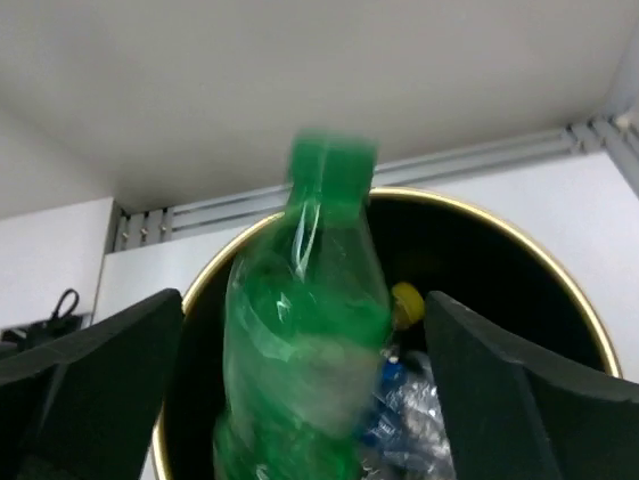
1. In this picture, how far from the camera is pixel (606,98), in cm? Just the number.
62.3
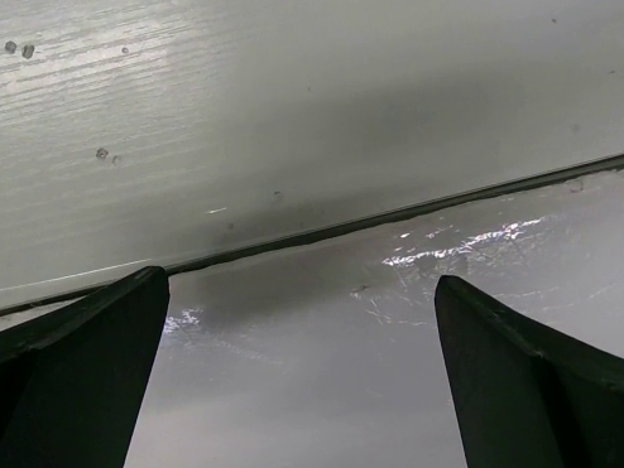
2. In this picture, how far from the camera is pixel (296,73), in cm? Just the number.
17.3
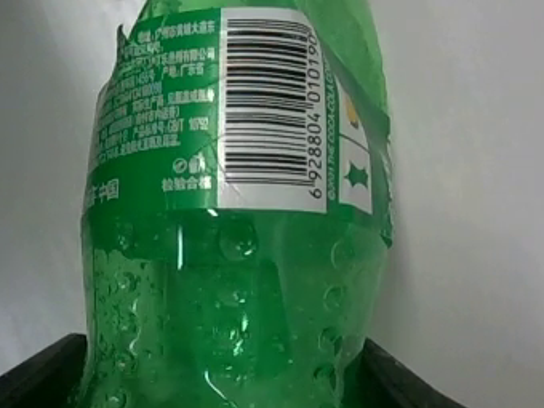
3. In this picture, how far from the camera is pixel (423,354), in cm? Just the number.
15.2
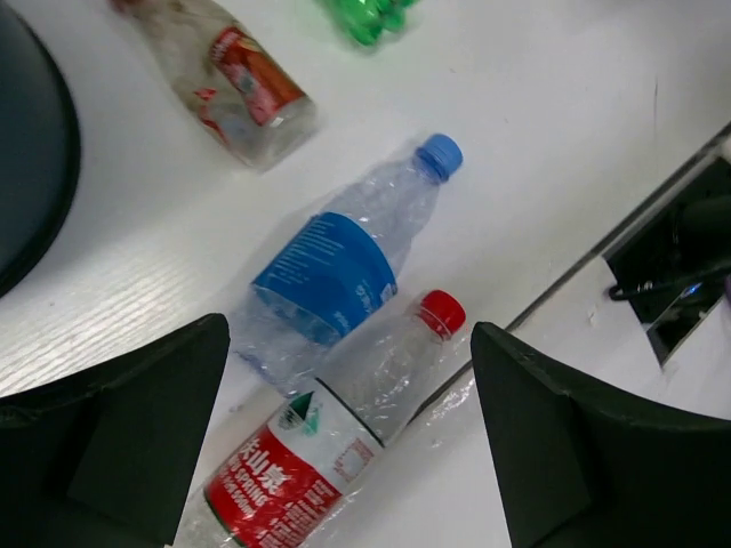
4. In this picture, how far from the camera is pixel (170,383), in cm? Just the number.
10.8
